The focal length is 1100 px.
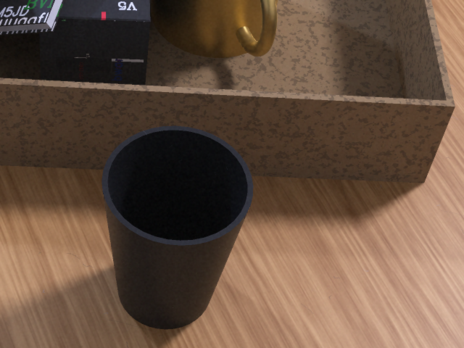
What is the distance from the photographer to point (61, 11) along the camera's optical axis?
669 mm

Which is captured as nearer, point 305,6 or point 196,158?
point 196,158

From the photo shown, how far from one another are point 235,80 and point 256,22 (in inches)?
1.67

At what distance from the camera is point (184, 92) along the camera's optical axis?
2.129 ft

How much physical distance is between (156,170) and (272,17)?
15.0 cm

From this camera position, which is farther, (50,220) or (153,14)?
(153,14)

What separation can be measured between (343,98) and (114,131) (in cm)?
14.0

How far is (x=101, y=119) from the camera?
0.664m

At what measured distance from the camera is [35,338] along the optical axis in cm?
62.0

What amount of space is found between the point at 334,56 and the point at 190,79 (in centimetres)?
10.8

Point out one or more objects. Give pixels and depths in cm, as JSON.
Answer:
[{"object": "cup", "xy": [172, 205], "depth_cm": 63.6}]

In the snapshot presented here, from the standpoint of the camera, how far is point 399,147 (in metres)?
0.696

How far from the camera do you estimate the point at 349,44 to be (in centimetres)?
79.5

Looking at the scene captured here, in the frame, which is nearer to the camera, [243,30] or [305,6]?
[243,30]

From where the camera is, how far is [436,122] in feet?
2.225

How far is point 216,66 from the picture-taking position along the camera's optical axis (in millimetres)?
766

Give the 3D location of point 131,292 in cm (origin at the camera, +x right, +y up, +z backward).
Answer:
(-5.5, -6.5, -60.9)

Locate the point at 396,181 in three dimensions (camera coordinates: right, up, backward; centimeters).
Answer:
(10.8, -0.5, -72.3)
